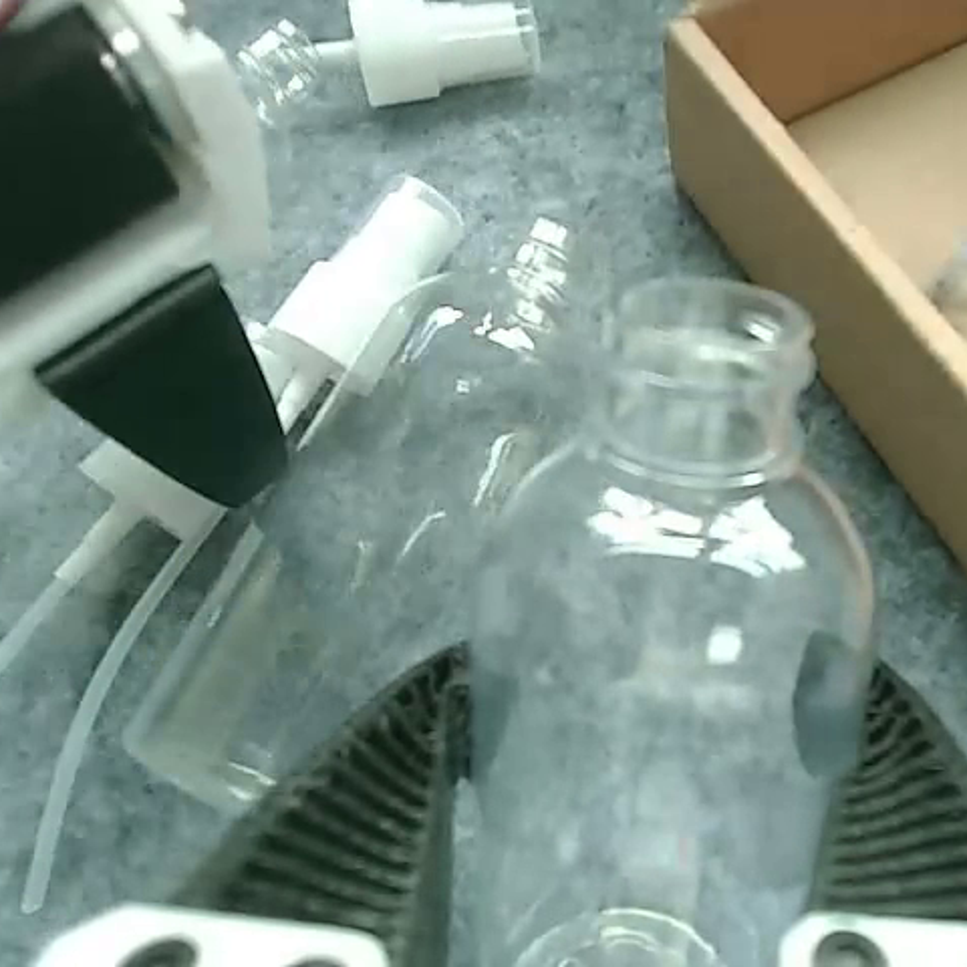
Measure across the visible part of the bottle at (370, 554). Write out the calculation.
True size ~ 13.4 cm
Endpoints: (225, 808), (559, 224)
Size in the image = sqrt((559 - 225)**2 + (808 - 224)**2) = 673 px
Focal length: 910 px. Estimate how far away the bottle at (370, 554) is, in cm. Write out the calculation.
Depth = focal length * true size / size in the image = 910 * 13.4 / 673 = 18.1 cm
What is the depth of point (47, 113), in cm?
9.1
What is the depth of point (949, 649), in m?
0.163
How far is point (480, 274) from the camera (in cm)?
19.8
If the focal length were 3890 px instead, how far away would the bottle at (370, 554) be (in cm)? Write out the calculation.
Depth = focal length * true size / size in the image = 3890 * 13.4 / 673 = 77.5 cm
